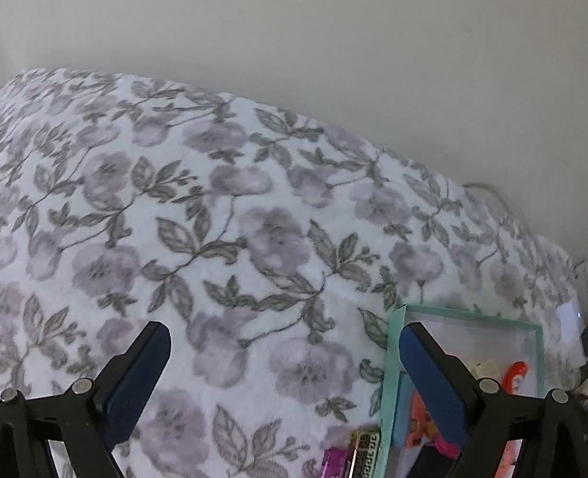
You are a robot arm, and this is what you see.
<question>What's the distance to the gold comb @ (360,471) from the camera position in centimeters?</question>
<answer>17.6 centimetres</answer>
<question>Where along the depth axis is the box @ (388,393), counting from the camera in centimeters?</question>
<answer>21.2 centimetres</answer>
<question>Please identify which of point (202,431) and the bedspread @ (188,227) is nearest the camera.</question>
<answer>point (202,431)</answer>
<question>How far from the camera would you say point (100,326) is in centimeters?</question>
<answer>20.3 centimetres</answer>
